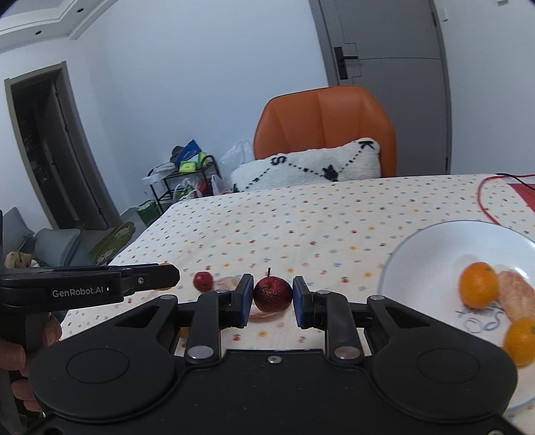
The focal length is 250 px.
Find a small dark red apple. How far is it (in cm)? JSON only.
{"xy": [272, 293], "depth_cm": 12.1}
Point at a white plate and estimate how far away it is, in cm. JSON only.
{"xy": [422, 271], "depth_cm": 20.8}
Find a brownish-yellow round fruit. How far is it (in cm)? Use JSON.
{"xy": [478, 281], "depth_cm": 15.4}
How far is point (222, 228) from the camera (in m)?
0.405
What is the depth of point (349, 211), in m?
0.362
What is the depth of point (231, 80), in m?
1.629
